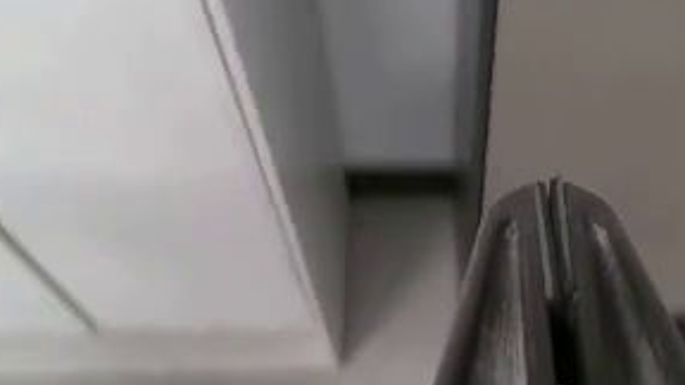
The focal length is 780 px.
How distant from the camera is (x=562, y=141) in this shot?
0.771m

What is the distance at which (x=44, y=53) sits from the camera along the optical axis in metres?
0.705

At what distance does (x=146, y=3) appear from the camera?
641 millimetres

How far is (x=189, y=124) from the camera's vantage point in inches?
31.04

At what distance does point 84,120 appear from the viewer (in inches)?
31.24

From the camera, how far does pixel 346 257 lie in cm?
117.2

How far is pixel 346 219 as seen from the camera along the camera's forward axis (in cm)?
119.9

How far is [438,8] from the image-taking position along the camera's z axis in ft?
3.464

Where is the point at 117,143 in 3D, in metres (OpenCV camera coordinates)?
(-0.215, -0.046, 0.830)

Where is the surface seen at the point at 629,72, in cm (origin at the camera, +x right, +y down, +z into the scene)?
(25.4, -10.8, 66.8)

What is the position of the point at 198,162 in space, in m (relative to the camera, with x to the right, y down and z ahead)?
(-0.143, -0.029, 0.852)

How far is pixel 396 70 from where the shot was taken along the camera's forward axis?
1158 mm

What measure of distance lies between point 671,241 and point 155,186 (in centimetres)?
63.4

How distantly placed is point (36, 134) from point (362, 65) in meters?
0.496

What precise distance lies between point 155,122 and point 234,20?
0.573 ft
